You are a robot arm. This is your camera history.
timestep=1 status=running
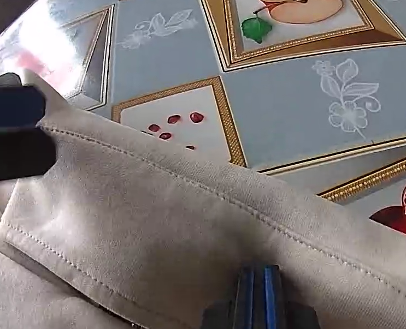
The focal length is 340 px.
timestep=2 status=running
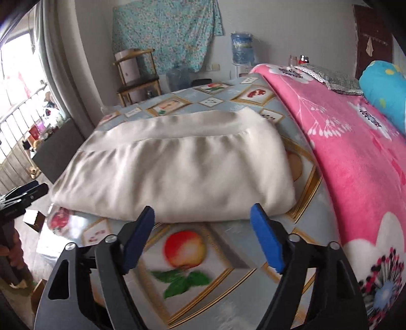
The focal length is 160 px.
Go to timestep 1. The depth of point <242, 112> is 20 cm.
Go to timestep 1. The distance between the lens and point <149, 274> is 14 cm.
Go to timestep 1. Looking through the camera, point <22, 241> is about 15 cm away.
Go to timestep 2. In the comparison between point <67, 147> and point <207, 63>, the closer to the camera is point <67, 147>.
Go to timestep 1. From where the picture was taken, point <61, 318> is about 14 cm away.
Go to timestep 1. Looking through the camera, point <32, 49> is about 29 cm away.
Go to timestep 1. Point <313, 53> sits 22 cm from the camera.
